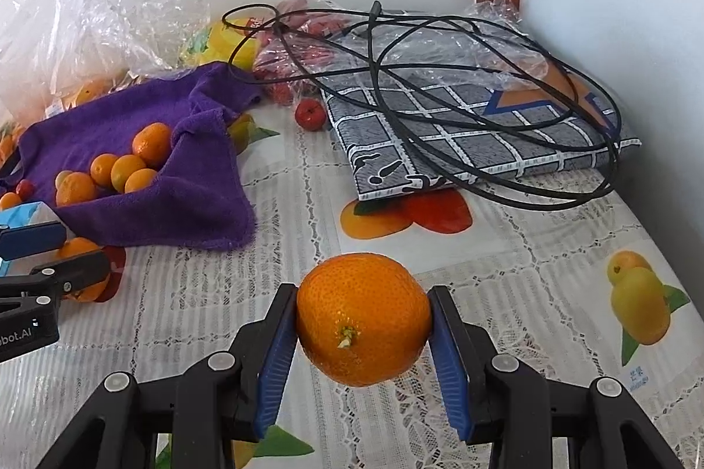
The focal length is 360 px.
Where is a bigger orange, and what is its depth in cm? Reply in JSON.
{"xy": [364, 312], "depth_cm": 9.6}
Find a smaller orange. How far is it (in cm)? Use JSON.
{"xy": [128, 163], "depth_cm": 24.9}
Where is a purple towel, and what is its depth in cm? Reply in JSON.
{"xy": [196, 205], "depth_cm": 21.8}
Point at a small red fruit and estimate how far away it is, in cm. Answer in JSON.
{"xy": [309, 113], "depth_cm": 29.3}
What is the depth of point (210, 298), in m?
0.194
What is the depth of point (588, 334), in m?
0.153
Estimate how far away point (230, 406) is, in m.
0.065
